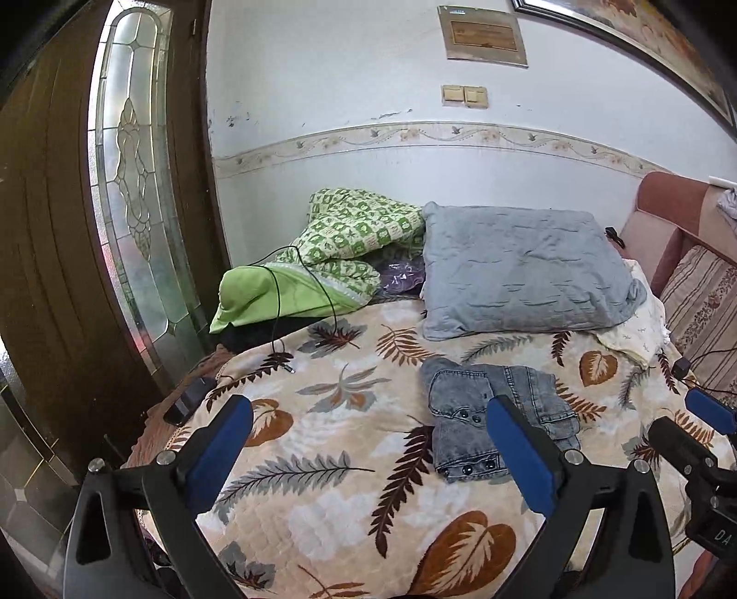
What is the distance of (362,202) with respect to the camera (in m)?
0.869

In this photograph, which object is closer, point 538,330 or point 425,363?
point 425,363

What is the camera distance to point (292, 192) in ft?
3.469

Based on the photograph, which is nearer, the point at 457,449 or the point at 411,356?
the point at 457,449

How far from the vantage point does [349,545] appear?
0.267 meters

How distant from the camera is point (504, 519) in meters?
0.268

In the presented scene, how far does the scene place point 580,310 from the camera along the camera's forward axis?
565 millimetres

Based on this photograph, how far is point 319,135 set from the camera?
3.050 feet

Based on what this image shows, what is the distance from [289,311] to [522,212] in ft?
2.319

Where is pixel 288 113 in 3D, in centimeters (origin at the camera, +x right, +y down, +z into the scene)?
(-31.9, -82.5, 89.6)

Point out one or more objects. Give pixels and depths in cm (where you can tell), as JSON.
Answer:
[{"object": "grey denim pants", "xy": [473, 405], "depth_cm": 41.2}, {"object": "black cable", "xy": [278, 301]}, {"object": "grey pillow", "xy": [520, 271], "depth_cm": 62.8}, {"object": "green patterned blanket", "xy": [332, 253], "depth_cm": 72.2}, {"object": "leaf-print bedspread", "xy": [332, 443], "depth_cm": 41.0}, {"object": "striped sofa", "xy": [704, 300]}]

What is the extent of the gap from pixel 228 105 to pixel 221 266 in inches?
29.97

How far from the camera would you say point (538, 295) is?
1.947ft

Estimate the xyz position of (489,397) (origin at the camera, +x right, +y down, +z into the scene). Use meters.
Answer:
(0.199, 0.130, 0.419)

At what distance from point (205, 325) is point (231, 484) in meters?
0.882

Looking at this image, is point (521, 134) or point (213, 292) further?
point (213, 292)

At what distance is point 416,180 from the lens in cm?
95.6

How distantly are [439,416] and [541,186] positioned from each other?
38.38 inches
